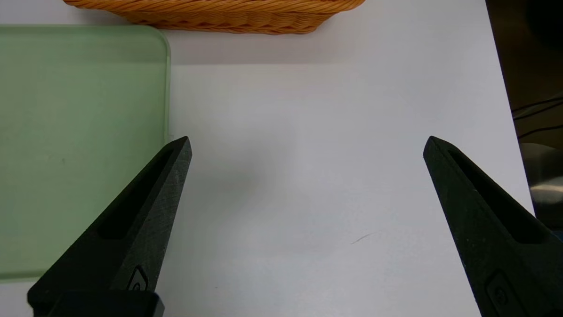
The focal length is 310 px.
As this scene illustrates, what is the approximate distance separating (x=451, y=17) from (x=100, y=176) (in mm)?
474

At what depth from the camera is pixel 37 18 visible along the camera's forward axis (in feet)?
1.17

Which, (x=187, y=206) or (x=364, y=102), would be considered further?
(x=364, y=102)

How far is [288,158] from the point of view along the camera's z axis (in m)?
0.34

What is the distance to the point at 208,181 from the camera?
0.33 meters

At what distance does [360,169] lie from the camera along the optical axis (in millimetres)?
342

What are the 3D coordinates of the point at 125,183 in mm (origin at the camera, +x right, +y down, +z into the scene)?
(-163, 26, 317)

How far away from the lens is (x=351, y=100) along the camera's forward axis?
364mm

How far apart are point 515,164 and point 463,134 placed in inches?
2.74

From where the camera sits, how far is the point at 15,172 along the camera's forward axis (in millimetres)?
310

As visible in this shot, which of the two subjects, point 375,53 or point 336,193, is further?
point 375,53

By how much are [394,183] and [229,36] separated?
0.26 meters

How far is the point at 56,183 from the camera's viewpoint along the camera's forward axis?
0.31 metres

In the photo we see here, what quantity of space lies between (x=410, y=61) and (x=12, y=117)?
0.46m

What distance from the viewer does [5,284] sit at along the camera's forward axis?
0.933 feet

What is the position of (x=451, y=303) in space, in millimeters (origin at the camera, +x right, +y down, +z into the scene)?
(176, 150, 313)

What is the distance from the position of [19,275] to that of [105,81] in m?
0.21

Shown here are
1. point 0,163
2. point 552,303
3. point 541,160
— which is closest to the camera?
point 552,303

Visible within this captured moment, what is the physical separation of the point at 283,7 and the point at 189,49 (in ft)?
0.44

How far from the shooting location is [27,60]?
1.122 feet

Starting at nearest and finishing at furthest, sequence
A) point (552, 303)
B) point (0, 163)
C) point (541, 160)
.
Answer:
point (552, 303)
point (0, 163)
point (541, 160)

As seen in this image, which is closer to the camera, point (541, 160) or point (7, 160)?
point (7, 160)

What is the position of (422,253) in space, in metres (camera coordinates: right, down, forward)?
(0.150, 0.101, 0.324)
